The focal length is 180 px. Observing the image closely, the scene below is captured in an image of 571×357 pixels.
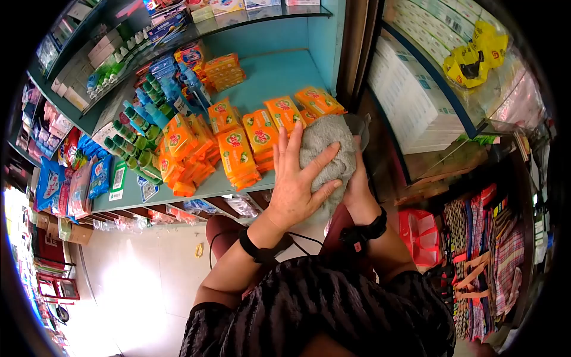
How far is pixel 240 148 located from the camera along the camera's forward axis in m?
0.391

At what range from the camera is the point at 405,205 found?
0.971 metres

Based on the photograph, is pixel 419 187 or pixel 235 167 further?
pixel 419 187

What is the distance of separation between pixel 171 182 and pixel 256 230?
258 mm

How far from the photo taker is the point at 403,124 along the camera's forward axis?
0.394 m

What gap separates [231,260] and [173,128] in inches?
12.94

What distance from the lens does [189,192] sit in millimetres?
450

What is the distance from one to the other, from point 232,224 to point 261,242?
1.218ft

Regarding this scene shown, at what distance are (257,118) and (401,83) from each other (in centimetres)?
38.5

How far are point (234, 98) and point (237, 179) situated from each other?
35.0 cm

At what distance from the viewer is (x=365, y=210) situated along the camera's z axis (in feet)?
1.016

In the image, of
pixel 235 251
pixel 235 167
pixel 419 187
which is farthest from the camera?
pixel 419 187

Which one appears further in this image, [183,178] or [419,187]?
[419,187]

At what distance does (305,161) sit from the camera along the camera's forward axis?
26.9 centimetres

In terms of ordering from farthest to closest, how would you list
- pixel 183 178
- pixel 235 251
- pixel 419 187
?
pixel 419 187
pixel 183 178
pixel 235 251

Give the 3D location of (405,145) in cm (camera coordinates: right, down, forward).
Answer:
(33.3, -10.3, 41.3)

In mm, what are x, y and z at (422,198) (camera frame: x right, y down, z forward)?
(782, 87, 813)

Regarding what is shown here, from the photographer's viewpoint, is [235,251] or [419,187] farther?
[419,187]

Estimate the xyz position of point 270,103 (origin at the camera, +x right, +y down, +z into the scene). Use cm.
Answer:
(-3.2, -20.2, 43.4)

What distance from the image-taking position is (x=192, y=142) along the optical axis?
356mm

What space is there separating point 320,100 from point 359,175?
0.898 ft

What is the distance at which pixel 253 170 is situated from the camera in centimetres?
39.6

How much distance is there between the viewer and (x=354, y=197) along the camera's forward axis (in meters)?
0.308
